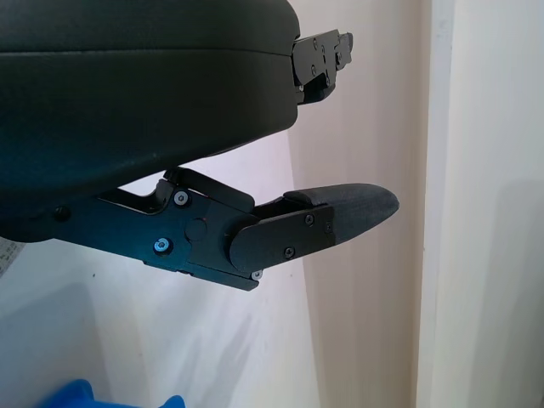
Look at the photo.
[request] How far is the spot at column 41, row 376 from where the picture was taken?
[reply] 6.5 inches.
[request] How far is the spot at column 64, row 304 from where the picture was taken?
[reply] 7.0 inches.
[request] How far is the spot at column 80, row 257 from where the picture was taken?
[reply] 7.3 inches.
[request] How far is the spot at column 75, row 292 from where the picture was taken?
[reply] 7.2 inches.
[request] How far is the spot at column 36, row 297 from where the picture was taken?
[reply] 6.4 inches.
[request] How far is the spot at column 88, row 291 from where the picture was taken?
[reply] 7.5 inches.
